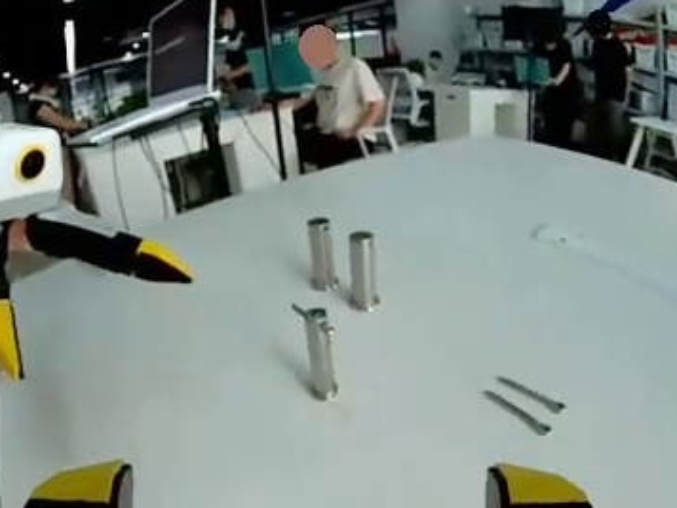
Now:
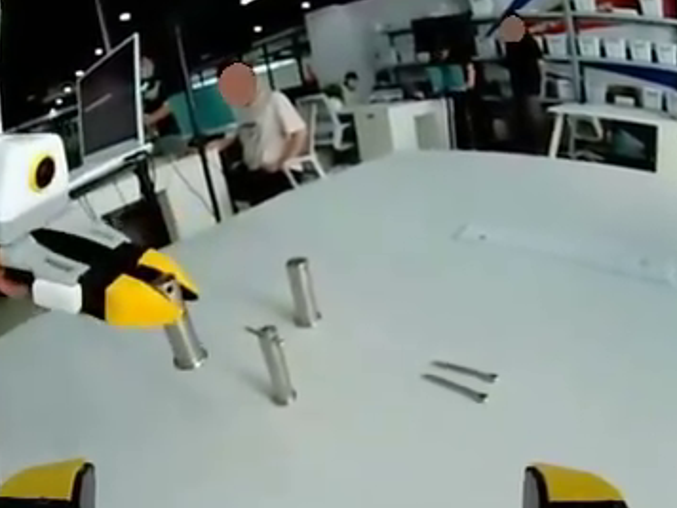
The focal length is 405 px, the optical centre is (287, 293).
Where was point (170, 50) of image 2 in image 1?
[253, 5]
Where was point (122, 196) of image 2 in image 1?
[187, 144]
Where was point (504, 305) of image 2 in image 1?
[577, 324]
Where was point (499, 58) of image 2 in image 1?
[585, 58]
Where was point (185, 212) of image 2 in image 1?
[250, 166]
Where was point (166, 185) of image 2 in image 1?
[233, 138]
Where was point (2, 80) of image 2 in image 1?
[78, 20]
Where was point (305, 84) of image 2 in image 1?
[387, 56]
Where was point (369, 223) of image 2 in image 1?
[442, 206]
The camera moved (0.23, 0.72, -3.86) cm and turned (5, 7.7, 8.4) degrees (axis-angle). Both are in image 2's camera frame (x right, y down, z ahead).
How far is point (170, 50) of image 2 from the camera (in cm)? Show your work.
In image 1: (253, 5)
Lens distortion: too large to triangulate
Depth by eye ≈ 169.2 cm
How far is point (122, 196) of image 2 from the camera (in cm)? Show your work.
In image 1: (187, 144)
Lens distortion: too large to triangulate
Depth by eye ≈ 187.1 cm
